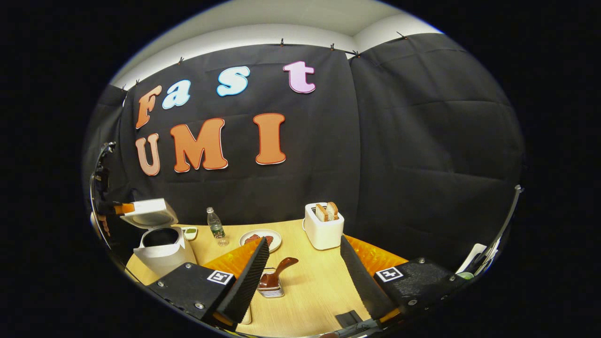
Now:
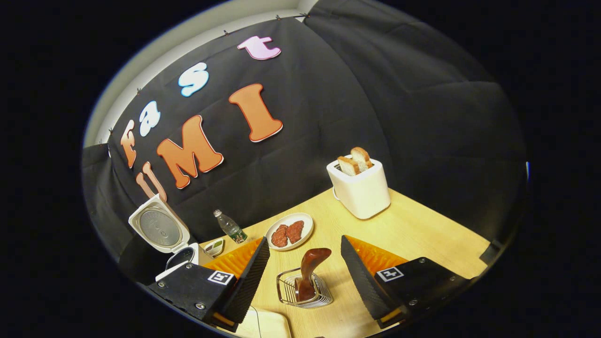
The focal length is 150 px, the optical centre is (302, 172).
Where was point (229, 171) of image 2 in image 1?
[226, 176]
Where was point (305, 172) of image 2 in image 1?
[286, 201]
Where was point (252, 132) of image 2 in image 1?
[259, 155]
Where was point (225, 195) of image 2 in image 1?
[213, 194]
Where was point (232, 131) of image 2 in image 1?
[244, 146]
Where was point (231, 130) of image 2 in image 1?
[243, 145]
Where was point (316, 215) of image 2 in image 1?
[284, 235]
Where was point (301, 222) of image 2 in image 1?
[271, 237]
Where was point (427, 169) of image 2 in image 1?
[382, 226]
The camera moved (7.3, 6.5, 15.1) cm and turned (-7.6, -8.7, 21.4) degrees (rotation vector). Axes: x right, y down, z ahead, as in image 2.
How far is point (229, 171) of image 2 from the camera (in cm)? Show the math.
In image 1: (226, 176)
Lens distortion: too large to triangulate
Estimated depth ~ 65.6 cm
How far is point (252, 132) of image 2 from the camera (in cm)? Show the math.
In image 1: (259, 155)
Lens distortion: too large to triangulate
Estimated depth ~ 62.4 cm
